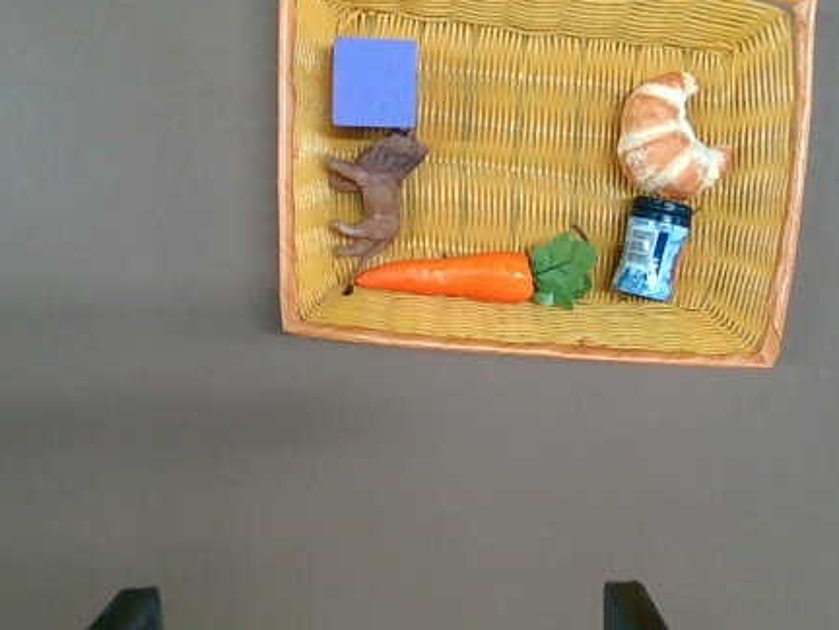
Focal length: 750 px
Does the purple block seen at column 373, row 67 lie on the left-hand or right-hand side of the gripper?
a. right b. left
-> b
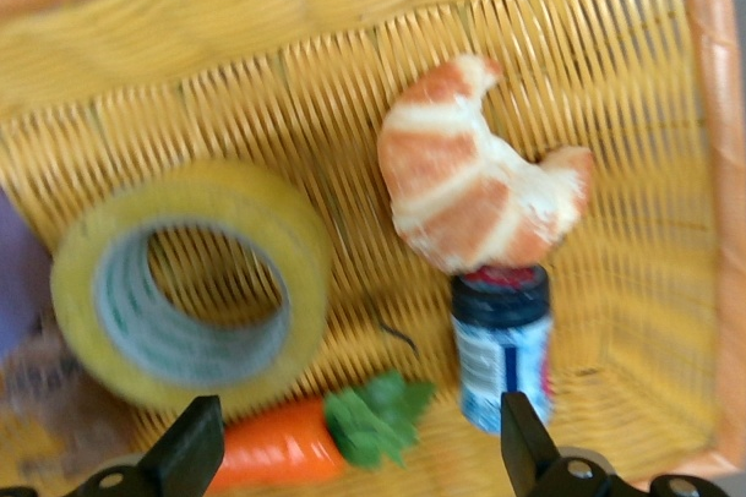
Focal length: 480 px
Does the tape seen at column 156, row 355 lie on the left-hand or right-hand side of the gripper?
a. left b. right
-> a
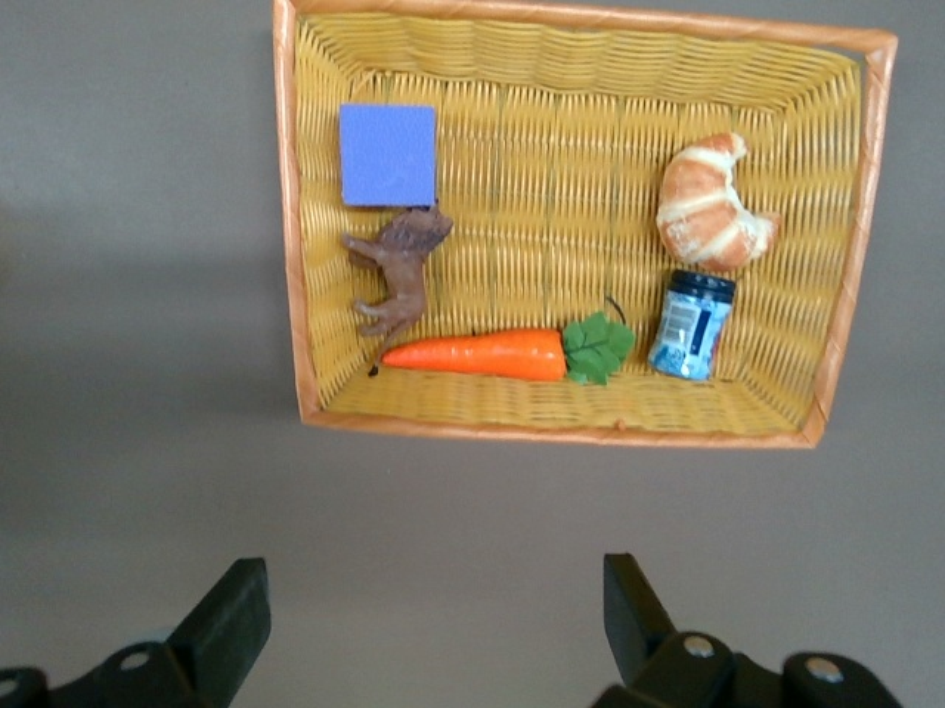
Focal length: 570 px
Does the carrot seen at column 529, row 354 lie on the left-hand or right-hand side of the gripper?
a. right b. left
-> a
